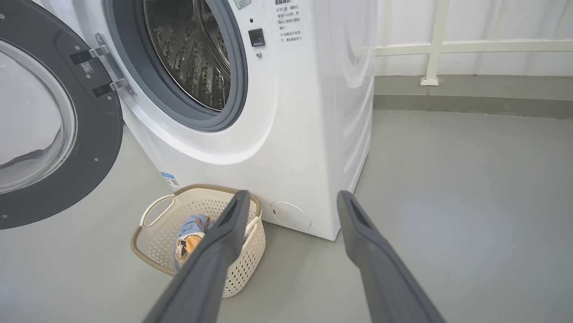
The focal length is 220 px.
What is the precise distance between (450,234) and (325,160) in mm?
360

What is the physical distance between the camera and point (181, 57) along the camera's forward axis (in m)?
0.522

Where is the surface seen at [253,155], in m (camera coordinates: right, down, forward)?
(-0.065, -0.008, 0.437)

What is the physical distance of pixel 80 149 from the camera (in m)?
0.457

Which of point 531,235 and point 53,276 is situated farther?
point 53,276

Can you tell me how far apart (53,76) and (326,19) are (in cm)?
50.1

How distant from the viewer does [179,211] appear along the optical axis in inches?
22.79

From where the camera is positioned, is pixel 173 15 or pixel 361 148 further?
pixel 361 148

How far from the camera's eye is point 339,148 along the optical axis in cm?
41.5

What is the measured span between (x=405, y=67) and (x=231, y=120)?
920 mm

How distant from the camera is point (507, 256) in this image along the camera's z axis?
1.379 feet

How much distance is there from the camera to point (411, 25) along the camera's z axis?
876 millimetres

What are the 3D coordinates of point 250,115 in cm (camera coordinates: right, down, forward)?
(-6.4, -7.9, 39.8)

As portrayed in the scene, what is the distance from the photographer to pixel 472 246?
1.481 feet

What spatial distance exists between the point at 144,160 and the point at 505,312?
125.9 centimetres

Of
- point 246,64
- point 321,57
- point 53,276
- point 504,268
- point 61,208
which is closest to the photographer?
point 321,57

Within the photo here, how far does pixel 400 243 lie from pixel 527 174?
1.393 feet

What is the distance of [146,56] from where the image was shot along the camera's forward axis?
0.477 metres

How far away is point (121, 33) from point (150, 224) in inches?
16.21

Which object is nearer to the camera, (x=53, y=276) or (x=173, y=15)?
(x=173, y=15)

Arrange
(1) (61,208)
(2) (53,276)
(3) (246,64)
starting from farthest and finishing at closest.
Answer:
(2) (53,276) > (1) (61,208) > (3) (246,64)

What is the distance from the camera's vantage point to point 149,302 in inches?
18.79

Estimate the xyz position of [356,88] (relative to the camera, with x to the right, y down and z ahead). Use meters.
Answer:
(0.140, -0.142, 0.446)
